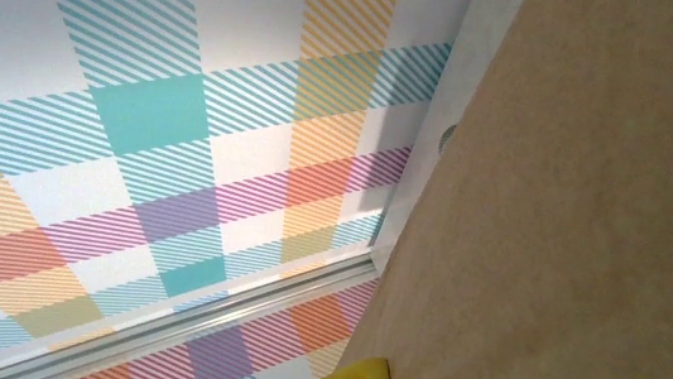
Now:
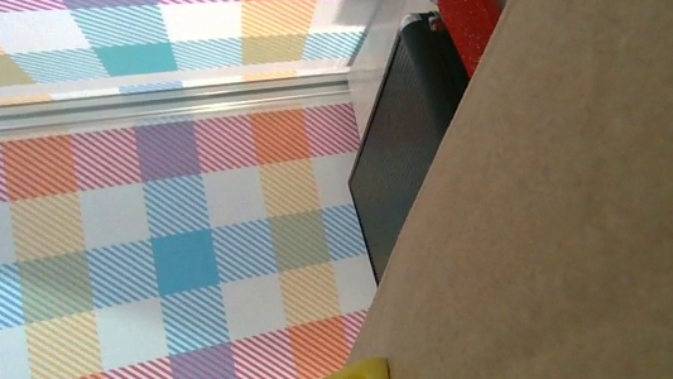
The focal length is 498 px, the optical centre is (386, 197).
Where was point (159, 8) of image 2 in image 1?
[219, 227]
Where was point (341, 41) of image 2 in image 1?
[363, 225]
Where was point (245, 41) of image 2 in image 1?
[285, 241]
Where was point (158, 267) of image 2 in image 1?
out of view
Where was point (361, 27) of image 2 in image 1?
[379, 209]
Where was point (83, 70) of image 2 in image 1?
[148, 296]
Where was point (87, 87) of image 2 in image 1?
[146, 313]
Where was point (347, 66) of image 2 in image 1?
[369, 246]
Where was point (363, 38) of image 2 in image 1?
[381, 219]
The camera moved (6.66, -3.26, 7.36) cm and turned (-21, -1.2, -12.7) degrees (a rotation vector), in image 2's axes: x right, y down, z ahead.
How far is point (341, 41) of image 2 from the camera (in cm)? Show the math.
Same point in image 1: (363, 225)
Lens distortion: small
Without the rotation = (363, 225) rotated by (21, 1.2, 12.7) degrees = (388, 34)
Disparity in x = 388 - 341 = 47 px
Pixels from centre = 388 - 386 = 2 px
Depth = (focal length * move right - pixels from centre * move ahead) / disparity = (498 * 6.66 - 2 * 7.36) / 47 = (3316.68 - 14.72) / 47 = 3301.96 / 47 = 70.3 cm
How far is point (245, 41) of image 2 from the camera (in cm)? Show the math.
Same point in image 1: (285, 241)
Lens distortion: small
Without the rotation = (285, 241) rotated by (21, 1.2, 12.7) degrees = (305, 33)
Disparity in x = 305 - 245 = 60 px
Pixels from centre = 305 - 386 = -81 px
Depth = (focal length * move right - pixels from centre * move ahead) / disparity = (498 * 6.66 - (-81) * 7.36) / 60 = (3316.68 - (-596.16)) / 60 = 3912.84 / 60 = 65.2 cm
